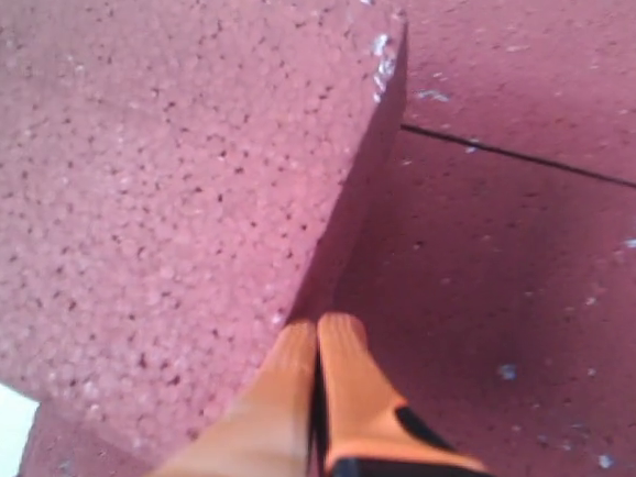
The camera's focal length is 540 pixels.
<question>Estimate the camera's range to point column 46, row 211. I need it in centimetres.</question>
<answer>12.9</answer>
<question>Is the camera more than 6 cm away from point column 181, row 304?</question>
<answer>Yes</answer>
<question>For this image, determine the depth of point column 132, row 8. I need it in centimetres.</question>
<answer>13.1</answer>
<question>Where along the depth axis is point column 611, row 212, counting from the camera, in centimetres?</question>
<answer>19.9</answer>
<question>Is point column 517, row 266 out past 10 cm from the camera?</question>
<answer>Yes</answer>
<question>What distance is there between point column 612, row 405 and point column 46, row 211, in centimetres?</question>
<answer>19.1</answer>
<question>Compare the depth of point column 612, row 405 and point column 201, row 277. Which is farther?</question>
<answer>point column 612, row 405</answer>
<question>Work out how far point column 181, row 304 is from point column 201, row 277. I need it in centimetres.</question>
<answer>0.8</answer>
